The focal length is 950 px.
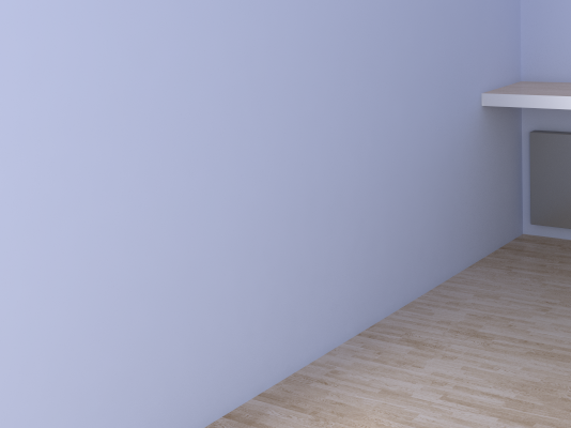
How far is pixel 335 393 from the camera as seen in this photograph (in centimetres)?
341

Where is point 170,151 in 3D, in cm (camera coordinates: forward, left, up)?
(297, 36, 19)

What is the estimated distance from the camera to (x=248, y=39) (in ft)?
10.5

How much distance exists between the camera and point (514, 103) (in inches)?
177

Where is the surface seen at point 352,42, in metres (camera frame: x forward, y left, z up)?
(3.68, -0.26, 0.67)

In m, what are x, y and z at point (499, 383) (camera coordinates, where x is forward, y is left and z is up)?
(3.37, -0.77, -0.61)

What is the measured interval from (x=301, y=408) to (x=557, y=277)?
1687 mm

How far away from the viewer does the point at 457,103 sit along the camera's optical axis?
4397mm

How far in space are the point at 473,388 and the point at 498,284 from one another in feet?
3.70

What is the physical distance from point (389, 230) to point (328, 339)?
1.90ft

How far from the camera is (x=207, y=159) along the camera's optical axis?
311cm

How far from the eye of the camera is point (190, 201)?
307 cm

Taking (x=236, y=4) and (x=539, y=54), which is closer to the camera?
(x=236, y=4)

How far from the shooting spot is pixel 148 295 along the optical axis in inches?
117

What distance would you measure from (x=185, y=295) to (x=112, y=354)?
0.33 m

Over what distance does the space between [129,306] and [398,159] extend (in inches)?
61.3

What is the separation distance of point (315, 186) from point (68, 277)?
1.17 m

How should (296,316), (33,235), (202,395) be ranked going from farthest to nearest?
1. (296,316)
2. (202,395)
3. (33,235)

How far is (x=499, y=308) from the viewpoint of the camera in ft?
13.4

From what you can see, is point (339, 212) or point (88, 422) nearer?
point (88, 422)

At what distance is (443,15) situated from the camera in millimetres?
4211

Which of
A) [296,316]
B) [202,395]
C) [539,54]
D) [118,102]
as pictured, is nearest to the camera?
[118,102]

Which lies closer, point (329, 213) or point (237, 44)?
point (237, 44)
